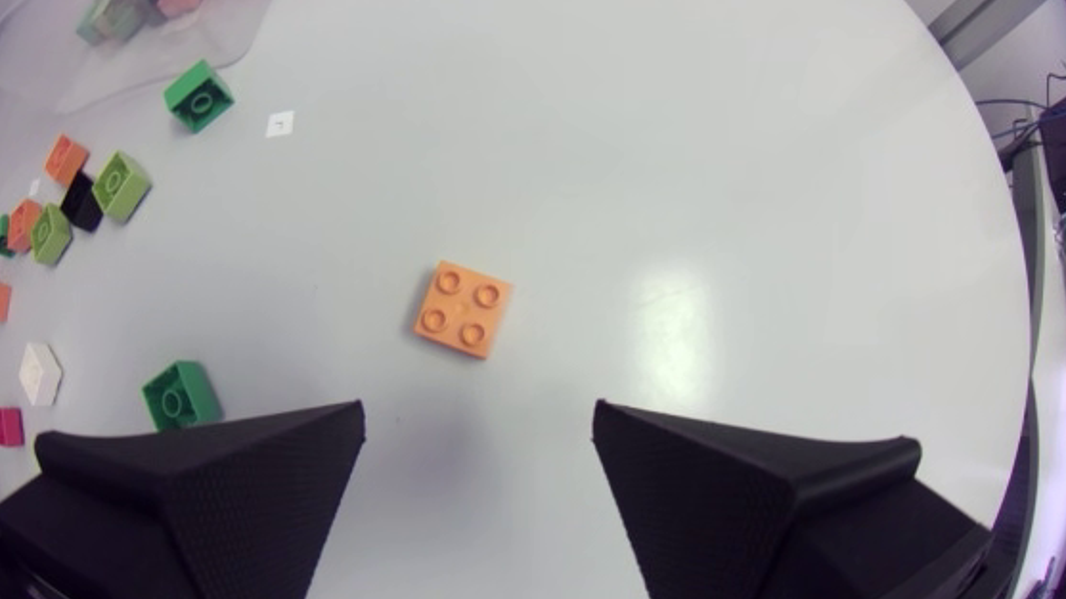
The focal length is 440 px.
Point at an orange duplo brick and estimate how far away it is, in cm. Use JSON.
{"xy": [466, 295], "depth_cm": 17.1}
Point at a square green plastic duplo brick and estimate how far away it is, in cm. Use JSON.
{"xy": [198, 94], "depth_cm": 18.8}
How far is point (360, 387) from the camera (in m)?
0.186
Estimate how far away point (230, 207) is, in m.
0.200
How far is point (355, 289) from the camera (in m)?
0.192
